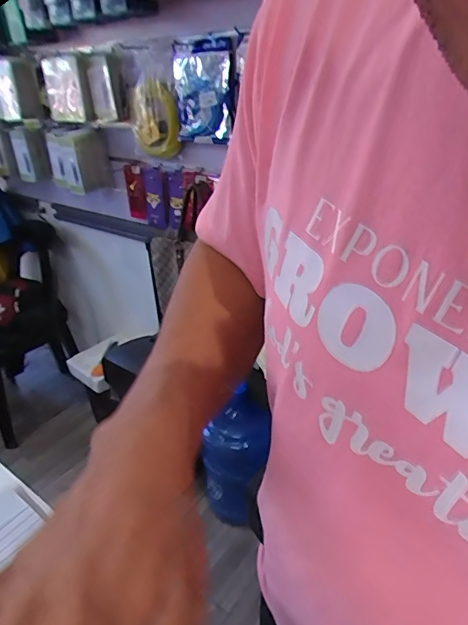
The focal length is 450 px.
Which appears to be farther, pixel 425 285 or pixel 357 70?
pixel 357 70

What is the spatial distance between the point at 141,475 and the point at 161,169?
1.161 metres

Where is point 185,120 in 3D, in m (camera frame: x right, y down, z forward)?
(-0.122, -0.483, 1.132)

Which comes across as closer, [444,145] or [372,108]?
[444,145]

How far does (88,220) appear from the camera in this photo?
1458 mm

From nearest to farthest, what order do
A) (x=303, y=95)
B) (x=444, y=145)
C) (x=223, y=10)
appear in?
(x=444, y=145) < (x=303, y=95) < (x=223, y=10)

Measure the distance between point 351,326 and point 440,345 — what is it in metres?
0.036

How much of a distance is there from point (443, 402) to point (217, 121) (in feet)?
3.393

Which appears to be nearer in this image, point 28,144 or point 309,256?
point 309,256

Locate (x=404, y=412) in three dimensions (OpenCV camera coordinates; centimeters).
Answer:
(6.7, 3.9, 17.5)

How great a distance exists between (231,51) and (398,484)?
1035 mm

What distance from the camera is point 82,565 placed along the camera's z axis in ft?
0.606

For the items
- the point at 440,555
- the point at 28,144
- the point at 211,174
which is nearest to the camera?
the point at 440,555

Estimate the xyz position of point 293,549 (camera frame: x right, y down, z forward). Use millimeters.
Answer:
(36, 144, 274)

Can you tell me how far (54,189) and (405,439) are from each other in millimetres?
1645

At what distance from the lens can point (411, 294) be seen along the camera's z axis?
0.544ft

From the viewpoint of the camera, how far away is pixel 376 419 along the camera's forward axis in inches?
7.36

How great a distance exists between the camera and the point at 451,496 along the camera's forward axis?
0.551 ft

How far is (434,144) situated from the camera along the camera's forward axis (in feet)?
0.526

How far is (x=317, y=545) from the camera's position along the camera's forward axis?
24.5 centimetres

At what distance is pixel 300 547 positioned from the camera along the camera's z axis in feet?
0.862

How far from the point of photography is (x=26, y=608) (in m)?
0.175

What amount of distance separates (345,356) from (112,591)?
0.132 metres
